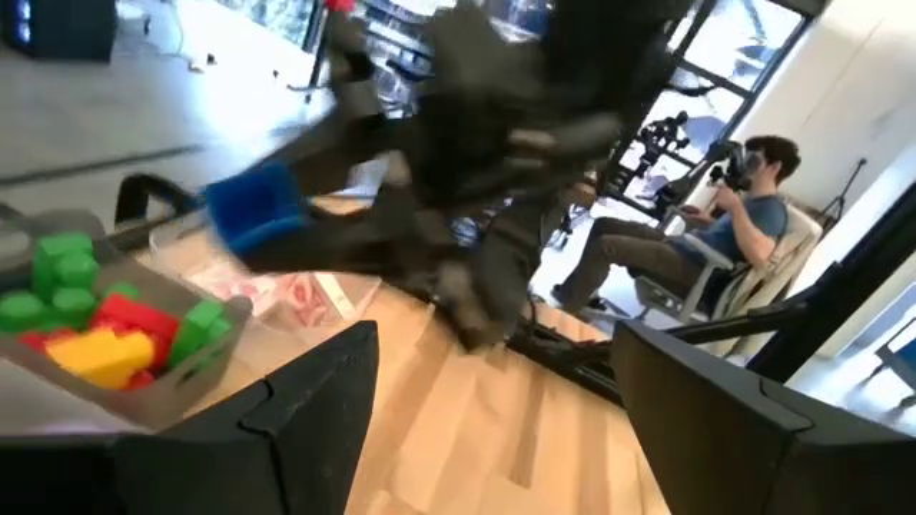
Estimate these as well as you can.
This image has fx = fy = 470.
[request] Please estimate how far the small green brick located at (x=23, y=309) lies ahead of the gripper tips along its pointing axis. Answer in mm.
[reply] About 217mm
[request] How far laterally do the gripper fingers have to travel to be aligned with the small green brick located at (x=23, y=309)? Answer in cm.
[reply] Left by 34.3cm
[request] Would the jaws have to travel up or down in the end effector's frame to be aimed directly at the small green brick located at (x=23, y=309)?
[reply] Down
